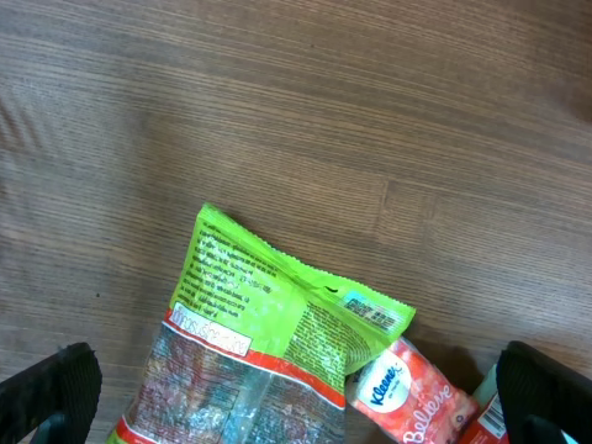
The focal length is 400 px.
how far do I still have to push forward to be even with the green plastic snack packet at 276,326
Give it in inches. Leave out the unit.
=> 4.1
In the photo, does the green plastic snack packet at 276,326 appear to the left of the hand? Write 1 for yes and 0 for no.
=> 1
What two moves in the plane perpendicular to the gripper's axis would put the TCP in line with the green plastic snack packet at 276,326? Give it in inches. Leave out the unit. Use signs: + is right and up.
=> (-0.5, -3.0)
